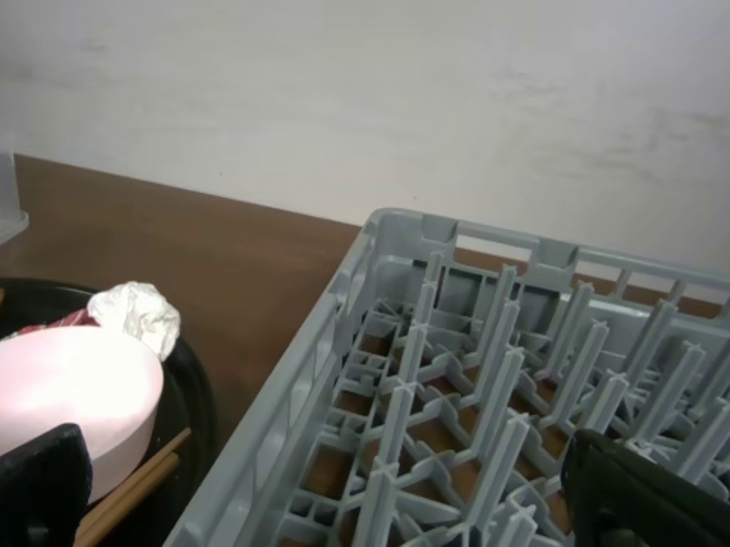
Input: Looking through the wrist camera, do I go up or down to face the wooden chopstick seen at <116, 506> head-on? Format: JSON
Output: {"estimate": "down"}
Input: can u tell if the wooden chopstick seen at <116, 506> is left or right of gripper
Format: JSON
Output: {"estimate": "left"}
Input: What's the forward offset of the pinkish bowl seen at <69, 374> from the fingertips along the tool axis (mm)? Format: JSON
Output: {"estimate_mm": 186}
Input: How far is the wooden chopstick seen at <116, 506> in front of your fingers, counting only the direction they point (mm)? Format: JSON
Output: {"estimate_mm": 105}
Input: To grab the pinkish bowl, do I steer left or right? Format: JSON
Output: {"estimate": "left"}
